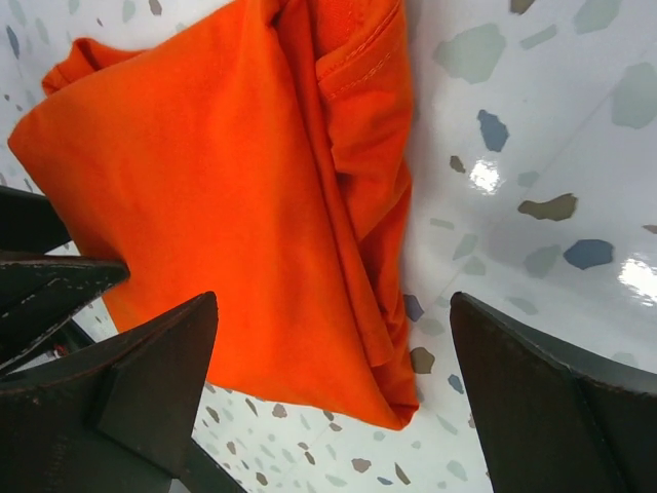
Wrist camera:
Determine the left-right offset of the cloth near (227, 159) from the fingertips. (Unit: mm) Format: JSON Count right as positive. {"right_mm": -48}
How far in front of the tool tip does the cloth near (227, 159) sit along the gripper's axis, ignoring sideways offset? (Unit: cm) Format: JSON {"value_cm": 6.7}
